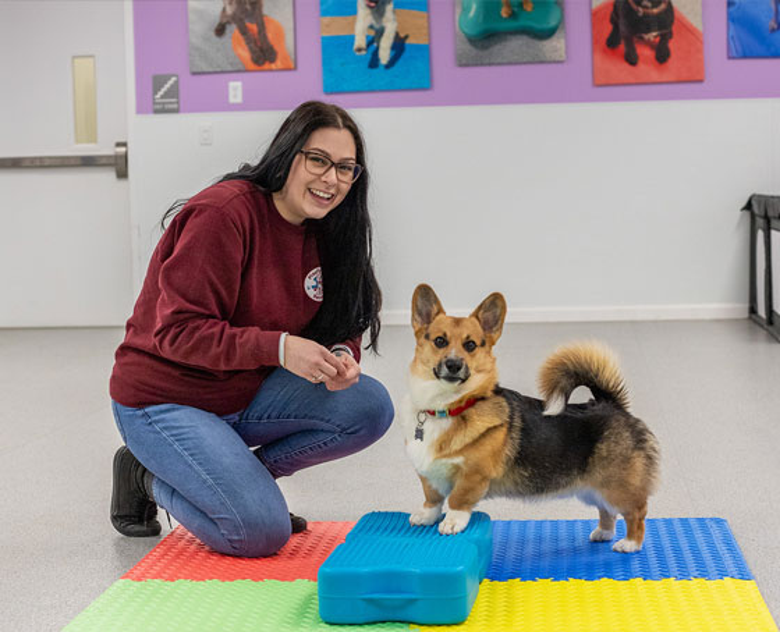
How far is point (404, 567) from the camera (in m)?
1.574
